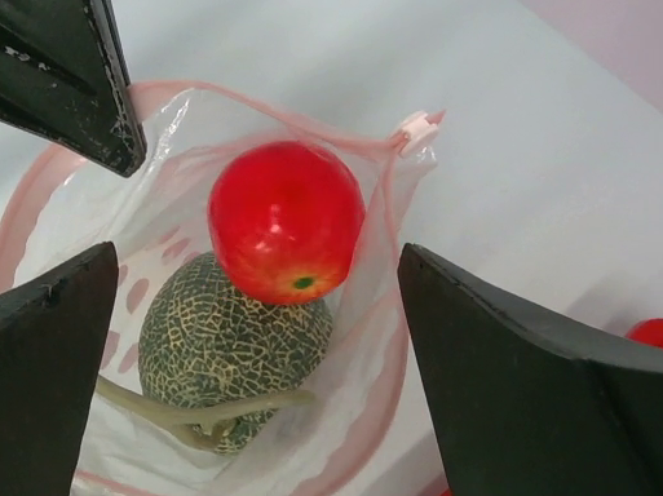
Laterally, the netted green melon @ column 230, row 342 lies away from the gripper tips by 1.2 cm to the left.
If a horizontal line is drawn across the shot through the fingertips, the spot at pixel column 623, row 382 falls below it.
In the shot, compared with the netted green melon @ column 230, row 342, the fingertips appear higher.
